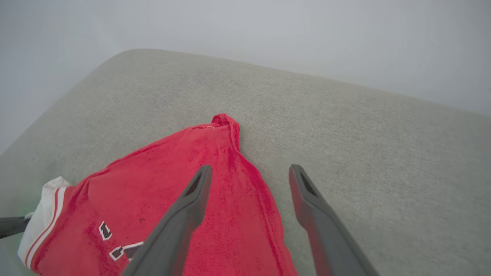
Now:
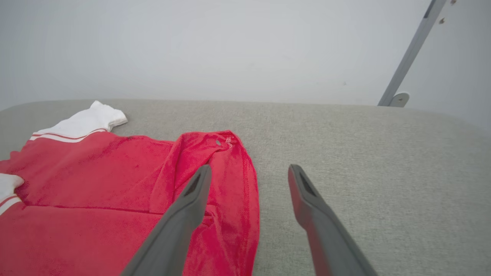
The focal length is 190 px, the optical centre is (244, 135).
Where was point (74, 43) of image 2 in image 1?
out of view
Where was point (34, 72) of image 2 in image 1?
[146, 17]
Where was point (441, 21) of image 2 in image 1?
out of view
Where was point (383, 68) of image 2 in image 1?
out of view
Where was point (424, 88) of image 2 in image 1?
out of view
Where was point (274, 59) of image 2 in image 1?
[410, 39]
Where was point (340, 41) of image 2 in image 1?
out of view
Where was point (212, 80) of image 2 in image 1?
[320, 51]
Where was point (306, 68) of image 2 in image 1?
[448, 58]
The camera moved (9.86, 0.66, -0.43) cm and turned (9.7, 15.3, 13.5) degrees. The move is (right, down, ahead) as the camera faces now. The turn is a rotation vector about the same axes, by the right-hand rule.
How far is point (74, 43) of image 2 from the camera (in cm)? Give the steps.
Same point in image 1: out of view, so can't triangulate
Estimated depth ≈ 47.7 cm
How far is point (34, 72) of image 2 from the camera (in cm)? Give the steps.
Same point in image 1: (146, 17)
Lens distortion: too large to triangulate
Estimated depth ≈ 56.2 cm
